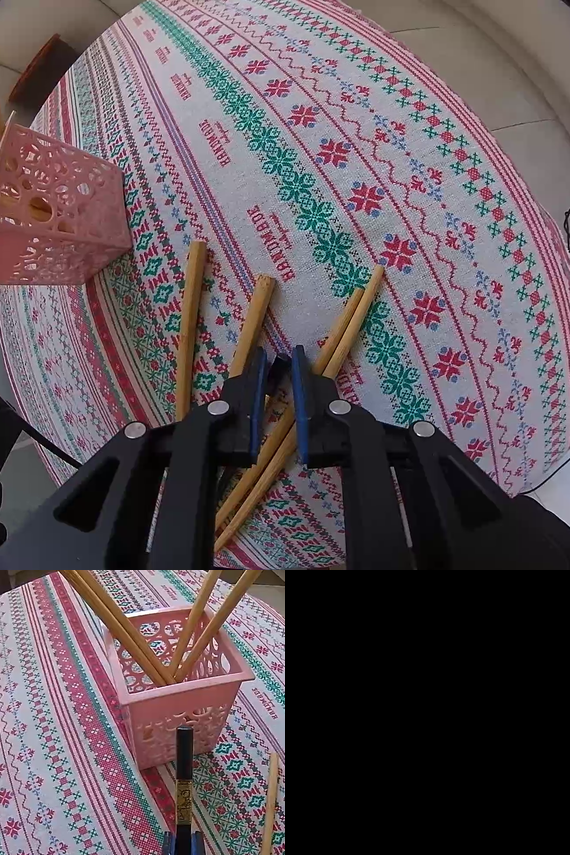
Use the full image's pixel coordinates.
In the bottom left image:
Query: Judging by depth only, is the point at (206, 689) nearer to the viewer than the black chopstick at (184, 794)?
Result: No
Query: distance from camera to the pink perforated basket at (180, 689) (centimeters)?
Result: Its depth is about 14.5 centimeters.
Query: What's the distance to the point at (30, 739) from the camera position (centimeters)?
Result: 24.4 centimeters, roughly.
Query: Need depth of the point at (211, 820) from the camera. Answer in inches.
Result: It's roughly 7.9 inches from the lens.
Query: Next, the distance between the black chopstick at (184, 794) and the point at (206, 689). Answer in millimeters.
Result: About 72 millimeters, straight-line.
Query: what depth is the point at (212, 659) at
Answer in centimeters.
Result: Maybe 18.9 centimeters.
